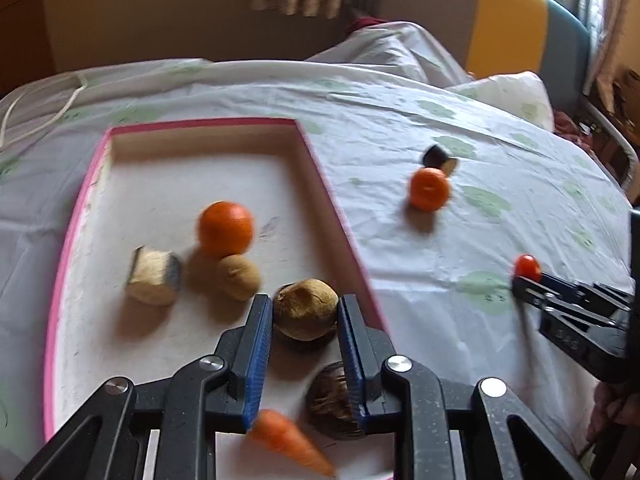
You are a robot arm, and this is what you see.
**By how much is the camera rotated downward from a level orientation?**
52 deg

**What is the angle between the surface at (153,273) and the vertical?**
80 deg

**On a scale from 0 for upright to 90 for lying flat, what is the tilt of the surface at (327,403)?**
54 deg

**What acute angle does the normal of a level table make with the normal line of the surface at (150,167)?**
1 deg

